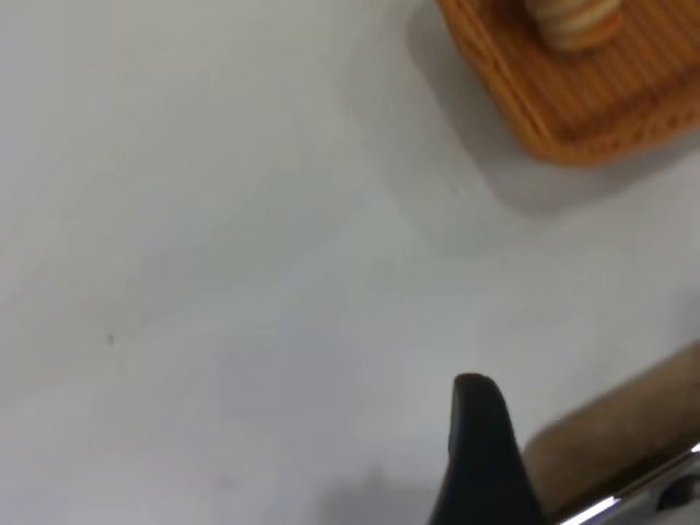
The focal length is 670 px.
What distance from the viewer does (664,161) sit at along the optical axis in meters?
0.491

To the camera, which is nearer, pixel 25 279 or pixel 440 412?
pixel 440 412

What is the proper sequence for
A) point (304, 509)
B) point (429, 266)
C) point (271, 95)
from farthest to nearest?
1. point (271, 95)
2. point (429, 266)
3. point (304, 509)

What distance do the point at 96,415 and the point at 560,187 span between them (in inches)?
14.42

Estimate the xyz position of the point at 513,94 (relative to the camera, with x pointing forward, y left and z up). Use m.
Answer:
(0.410, -0.095, 0.107)

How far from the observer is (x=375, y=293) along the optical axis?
47.8cm

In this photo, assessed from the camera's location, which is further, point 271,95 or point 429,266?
point 271,95

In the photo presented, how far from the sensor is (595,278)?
472 mm

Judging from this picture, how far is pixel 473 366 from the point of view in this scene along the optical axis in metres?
0.460

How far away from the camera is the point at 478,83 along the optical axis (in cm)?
51.7

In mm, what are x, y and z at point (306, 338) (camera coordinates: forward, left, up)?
(473, 36, -48)

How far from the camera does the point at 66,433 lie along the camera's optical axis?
465 millimetres

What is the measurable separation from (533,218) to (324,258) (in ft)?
0.506

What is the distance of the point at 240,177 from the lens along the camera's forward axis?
0.508 metres

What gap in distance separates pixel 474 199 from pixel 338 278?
0.379 ft

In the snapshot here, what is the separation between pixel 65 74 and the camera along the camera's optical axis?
0.540 m

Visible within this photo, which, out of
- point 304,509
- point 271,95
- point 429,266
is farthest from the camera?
point 271,95

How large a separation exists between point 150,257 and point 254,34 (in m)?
0.198

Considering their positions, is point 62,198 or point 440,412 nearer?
point 440,412

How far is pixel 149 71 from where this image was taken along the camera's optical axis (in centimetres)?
53.6

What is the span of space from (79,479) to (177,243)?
0.575 feet

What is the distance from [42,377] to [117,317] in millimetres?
65

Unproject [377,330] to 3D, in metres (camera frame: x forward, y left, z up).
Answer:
(0.471, -0.014, -0.042)
